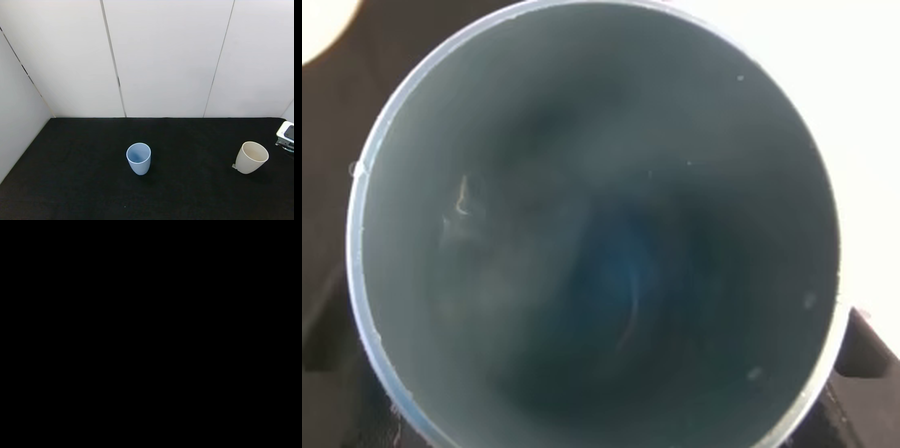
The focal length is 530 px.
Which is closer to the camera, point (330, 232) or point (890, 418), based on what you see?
point (890, 418)

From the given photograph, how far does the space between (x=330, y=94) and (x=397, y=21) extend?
0.051 metres

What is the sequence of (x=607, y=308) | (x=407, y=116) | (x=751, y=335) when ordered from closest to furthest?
(x=407, y=116) → (x=751, y=335) → (x=607, y=308)

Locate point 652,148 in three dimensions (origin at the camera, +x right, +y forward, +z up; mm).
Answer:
(10, 111, 15)

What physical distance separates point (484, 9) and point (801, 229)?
256mm

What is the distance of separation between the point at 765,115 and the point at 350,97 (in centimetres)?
21.2

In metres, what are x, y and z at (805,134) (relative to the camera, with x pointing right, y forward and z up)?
(0.029, 0.079, 0.013)

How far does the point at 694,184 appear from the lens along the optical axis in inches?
4.32

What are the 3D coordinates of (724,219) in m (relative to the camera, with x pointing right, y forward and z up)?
(0.024, 0.106, 0.001)

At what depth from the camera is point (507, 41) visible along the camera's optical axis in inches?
3.08

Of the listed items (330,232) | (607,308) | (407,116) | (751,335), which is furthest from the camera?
(330,232)

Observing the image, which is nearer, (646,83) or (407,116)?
(407,116)

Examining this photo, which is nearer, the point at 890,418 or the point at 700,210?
the point at 890,418

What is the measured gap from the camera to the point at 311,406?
0.068 m

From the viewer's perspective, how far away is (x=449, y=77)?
3.00 inches

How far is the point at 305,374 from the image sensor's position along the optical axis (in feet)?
0.239

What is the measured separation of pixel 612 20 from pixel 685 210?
4.9 cm

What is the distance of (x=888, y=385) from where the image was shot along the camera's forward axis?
83 mm

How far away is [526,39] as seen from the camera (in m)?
0.080

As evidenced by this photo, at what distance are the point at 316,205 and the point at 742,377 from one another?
21.5 cm

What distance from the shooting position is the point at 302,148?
221mm

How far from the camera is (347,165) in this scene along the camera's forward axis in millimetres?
240

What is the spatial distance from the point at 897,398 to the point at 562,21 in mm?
74
